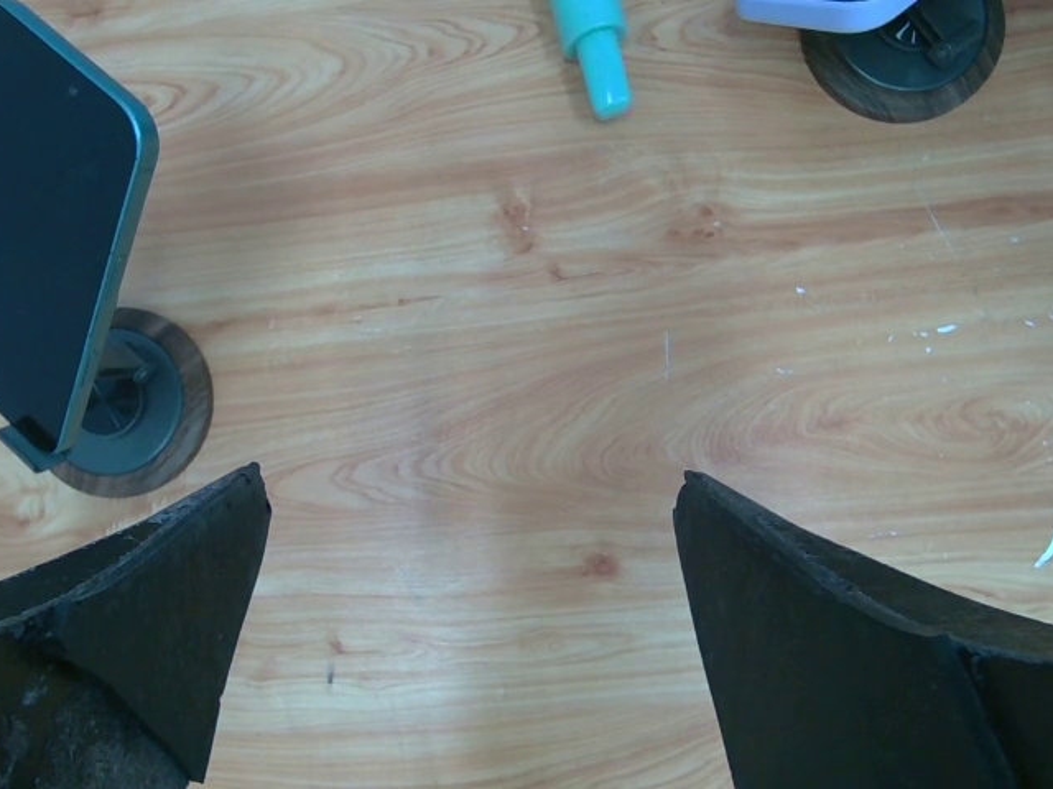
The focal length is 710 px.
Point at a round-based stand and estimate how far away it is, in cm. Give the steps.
Pixel: (902, 69)
Edges: (822, 86), (1002, 39)
Apparent size = sqrt((1002 - 822)**2 + (86 - 39)**2) = 186 px
True size ~ 8.6 cm
Depth = focal length * true size / apparent size = 710 * 8.6 / 186 = 32.8 cm
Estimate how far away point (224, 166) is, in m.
0.359
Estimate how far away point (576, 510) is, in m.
0.337
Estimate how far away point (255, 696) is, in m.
0.338
